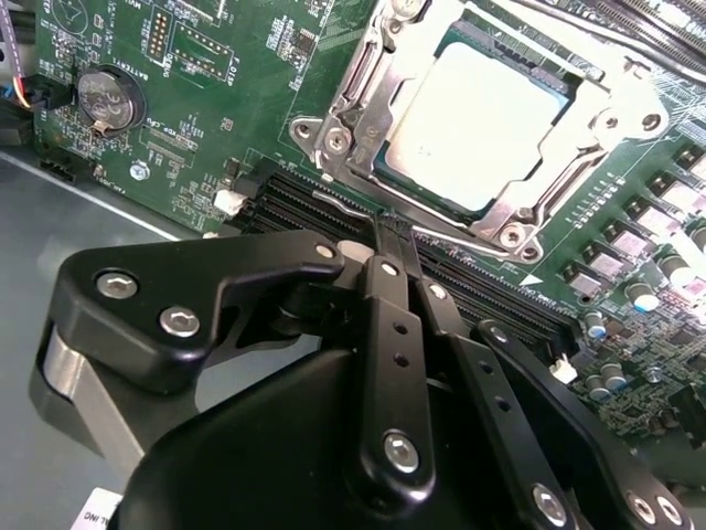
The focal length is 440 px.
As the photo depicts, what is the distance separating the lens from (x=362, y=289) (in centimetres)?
11.0

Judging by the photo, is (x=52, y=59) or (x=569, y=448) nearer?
(x=569, y=448)

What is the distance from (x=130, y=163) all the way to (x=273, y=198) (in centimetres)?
6.0

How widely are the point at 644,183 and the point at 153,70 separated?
16.9cm

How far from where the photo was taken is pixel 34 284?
0.456 feet

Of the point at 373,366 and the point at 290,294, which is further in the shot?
the point at 290,294

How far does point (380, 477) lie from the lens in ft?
0.197

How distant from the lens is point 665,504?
81 millimetres

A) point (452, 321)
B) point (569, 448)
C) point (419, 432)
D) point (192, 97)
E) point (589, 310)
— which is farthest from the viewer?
point (589, 310)

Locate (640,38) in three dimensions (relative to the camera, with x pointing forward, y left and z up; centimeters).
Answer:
(11.8, -7.9, 6.1)

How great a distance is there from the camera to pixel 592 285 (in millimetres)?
159

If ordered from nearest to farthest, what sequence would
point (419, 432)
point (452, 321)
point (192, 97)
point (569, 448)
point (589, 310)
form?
point (419, 432), point (569, 448), point (452, 321), point (192, 97), point (589, 310)

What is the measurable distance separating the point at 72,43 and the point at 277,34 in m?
0.074

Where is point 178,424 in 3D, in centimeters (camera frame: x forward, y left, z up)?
(6.8, 2.7, -2.5)

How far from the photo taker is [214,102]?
0.495ft

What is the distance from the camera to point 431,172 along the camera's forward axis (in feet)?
0.471

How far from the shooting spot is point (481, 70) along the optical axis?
0.124 m

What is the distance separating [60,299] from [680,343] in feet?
0.692

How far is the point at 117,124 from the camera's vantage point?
0.155 meters

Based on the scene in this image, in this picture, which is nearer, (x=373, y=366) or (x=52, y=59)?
(x=373, y=366)

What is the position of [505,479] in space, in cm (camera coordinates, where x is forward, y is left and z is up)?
(6.8, -2.4, -3.4)

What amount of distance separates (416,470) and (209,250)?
6.0 centimetres
